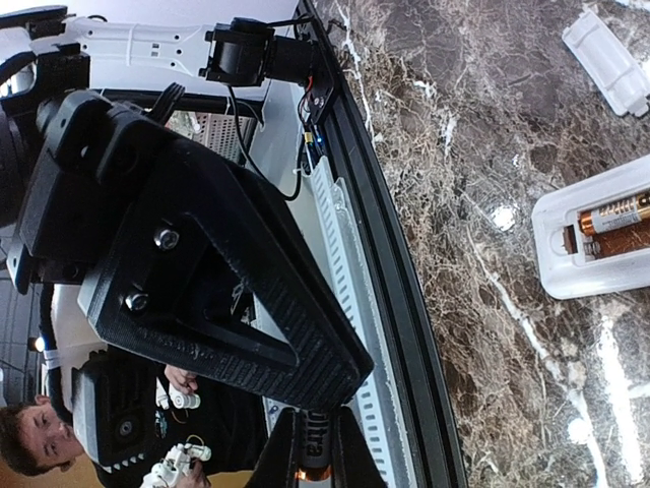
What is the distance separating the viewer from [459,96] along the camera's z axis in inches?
8.10

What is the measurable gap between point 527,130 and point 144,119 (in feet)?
0.593

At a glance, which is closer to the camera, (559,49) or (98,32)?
(559,49)

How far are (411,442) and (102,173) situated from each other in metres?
0.272

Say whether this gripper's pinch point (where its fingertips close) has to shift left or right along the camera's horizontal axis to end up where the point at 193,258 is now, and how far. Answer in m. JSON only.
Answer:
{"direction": "left", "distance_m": 0.036}

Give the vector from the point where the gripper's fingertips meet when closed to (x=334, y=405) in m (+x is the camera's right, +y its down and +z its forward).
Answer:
(0.005, -0.011, -0.012)

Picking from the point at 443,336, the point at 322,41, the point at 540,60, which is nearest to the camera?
the point at 540,60

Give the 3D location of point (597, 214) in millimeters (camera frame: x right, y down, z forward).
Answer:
(114, -12, 108)

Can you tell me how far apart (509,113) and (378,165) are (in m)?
0.144

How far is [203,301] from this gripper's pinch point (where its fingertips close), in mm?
52

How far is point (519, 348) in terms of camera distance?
0.162 meters

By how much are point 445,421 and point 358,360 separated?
169 mm

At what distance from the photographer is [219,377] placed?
88 mm

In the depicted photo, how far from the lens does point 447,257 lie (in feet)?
0.725

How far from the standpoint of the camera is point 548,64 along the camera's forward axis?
139 millimetres

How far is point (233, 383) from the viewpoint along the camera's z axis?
0.087m

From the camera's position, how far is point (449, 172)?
0.219m

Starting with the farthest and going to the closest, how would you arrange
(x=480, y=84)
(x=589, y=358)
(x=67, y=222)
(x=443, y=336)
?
(x=443, y=336), (x=480, y=84), (x=589, y=358), (x=67, y=222)

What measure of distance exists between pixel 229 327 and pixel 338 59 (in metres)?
0.373

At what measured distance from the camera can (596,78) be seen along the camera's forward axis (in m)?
0.113

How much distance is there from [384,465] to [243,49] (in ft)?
1.526

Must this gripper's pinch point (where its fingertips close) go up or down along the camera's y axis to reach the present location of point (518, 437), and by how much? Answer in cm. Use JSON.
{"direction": "down", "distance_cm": 5.6}

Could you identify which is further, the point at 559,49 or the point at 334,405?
the point at 559,49

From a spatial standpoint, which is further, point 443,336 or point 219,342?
point 443,336

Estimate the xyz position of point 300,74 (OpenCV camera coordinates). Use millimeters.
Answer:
(-20, -225, 425)

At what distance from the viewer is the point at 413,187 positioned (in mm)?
256

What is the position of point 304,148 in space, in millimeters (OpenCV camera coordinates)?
(-15, -131, 465)
